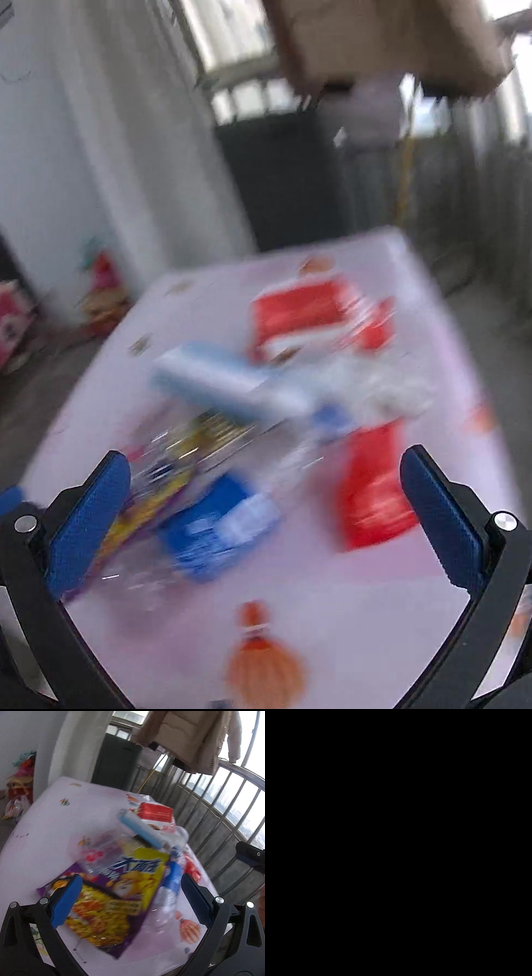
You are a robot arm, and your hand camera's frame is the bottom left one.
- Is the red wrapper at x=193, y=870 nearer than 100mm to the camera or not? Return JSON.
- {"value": false}
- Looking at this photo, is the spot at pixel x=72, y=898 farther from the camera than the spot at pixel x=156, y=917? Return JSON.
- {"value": false}
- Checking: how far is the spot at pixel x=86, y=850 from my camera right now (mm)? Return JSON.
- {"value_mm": 270}
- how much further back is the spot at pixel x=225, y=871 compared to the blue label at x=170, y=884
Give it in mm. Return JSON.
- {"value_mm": 595}
